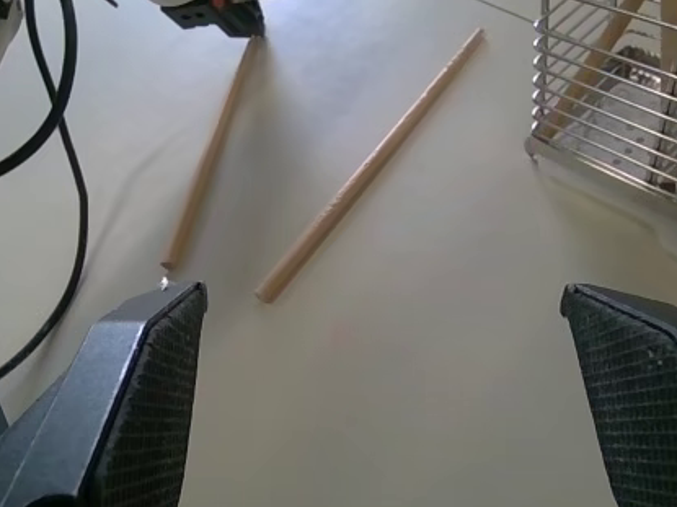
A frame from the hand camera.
### distance camera the surface at (506, 167)
roughly 0.359 m

### distance camera the surface at (304, 196)
roughly 0.376 m

### distance camera the surface at (242, 175)
roughly 0.398 m

